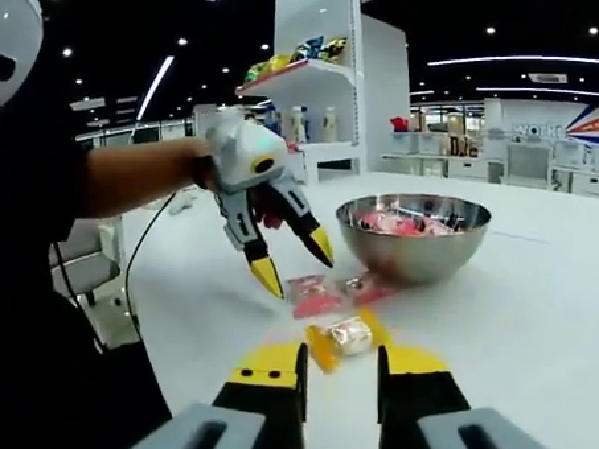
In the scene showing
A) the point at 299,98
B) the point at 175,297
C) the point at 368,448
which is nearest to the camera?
the point at 368,448

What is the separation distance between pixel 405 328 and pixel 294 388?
0.717 ft

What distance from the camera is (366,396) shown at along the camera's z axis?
17.9 centimetres

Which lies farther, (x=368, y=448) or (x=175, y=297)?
(x=175, y=297)

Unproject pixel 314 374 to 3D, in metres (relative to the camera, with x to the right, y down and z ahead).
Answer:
(0.008, 0.126, 0.211)

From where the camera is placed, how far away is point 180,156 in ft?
1.131

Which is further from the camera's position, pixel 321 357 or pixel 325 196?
pixel 325 196

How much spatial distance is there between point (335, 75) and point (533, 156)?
1.722 m

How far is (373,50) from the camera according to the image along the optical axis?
2.778 m

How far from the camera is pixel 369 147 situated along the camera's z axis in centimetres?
293.9

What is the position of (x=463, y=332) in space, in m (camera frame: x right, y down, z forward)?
(0.155, 0.109, 0.224)

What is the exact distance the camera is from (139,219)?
81.3cm

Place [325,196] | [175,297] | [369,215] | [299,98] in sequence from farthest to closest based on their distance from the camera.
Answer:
1. [299,98]
2. [325,196]
3. [369,215]
4. [175,297]

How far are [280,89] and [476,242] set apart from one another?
1.420m

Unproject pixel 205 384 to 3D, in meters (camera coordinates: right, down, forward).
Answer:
(-0.086, 0.137, 0.203)

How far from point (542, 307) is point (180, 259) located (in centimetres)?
55.9

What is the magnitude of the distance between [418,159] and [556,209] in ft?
7.456

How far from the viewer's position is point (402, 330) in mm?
248

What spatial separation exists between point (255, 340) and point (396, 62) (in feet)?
12.500

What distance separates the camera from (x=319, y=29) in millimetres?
1291

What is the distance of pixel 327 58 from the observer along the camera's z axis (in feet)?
3.795

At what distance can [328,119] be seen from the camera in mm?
1283

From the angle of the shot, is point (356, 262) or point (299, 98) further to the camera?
point (299, 98)
